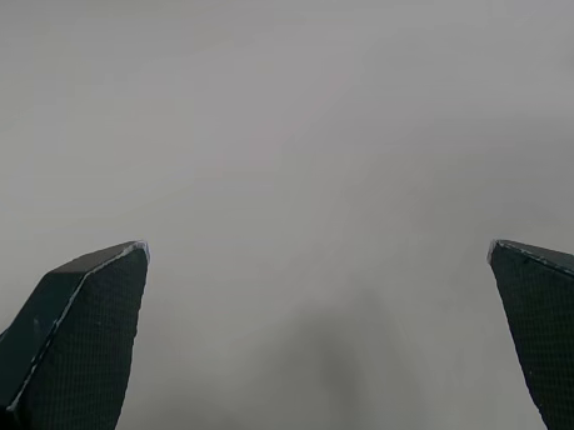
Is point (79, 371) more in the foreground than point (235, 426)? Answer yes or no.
Yes
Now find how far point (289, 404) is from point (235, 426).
1.4 centimeters
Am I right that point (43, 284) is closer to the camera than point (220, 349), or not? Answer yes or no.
Yes
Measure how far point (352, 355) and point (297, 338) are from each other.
1.5 centimeters
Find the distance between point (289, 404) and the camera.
11.8 centimeters
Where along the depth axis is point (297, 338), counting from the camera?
13.1 centimeters
